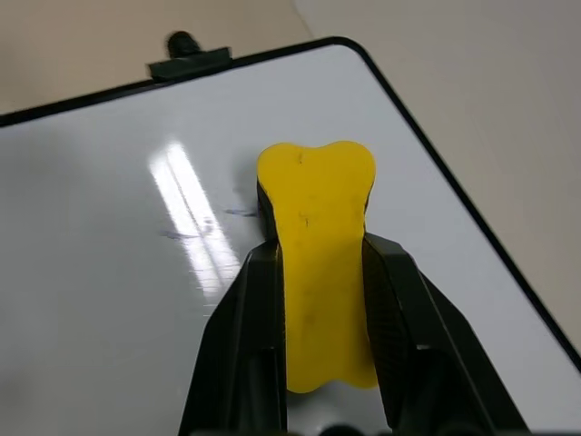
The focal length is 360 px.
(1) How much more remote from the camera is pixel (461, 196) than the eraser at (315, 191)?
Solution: approx. 3.7 cm
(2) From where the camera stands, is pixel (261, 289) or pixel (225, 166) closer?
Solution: pixel (261, 289)
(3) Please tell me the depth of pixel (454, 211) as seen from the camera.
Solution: approx. 13.4 cm
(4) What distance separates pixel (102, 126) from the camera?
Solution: approx. 12.1 cm
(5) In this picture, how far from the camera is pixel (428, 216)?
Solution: approx. 13.0 cm
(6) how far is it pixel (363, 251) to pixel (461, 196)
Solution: approx. 6.6 cm
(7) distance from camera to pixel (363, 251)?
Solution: approx. 9.5 cm
